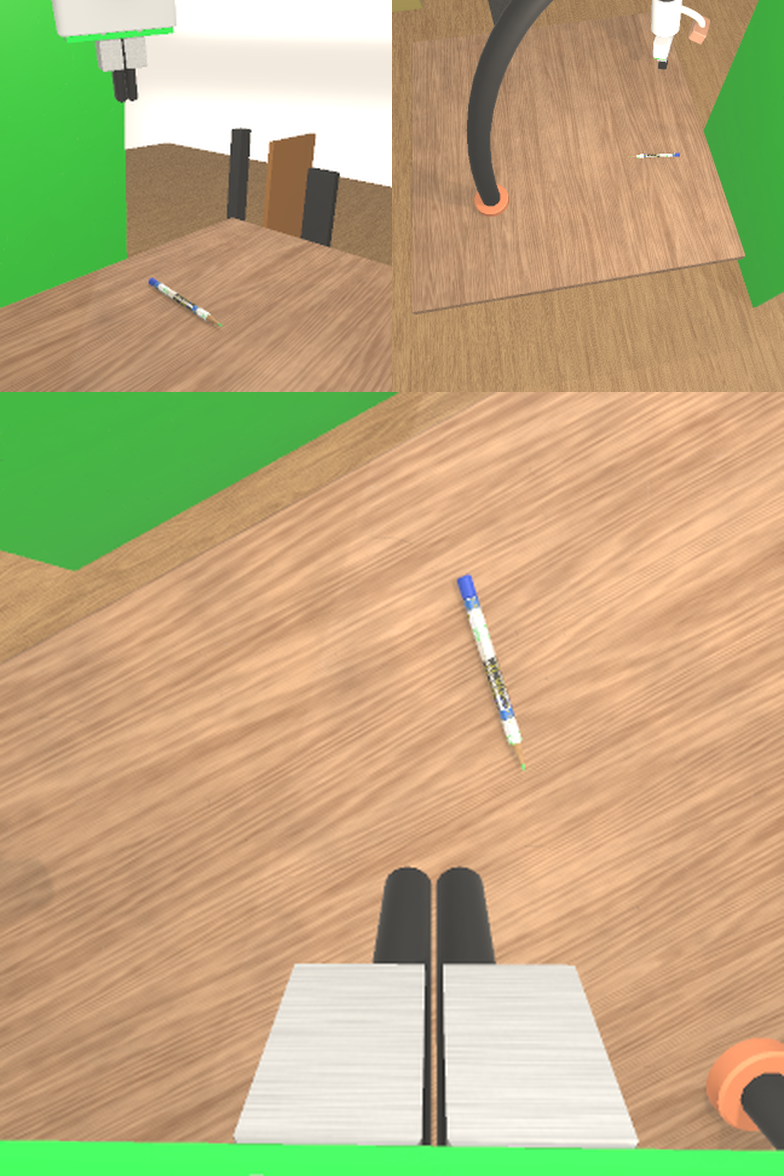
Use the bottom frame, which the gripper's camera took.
What's the left-right, up-down, front-back correction to get the jaws on the pencil located at (491,664), in cm? Tell me briefly. Answer: You'd move 4.0 centimetres to the right, 0.9 centimetres up and 26.9 centimetres forward.
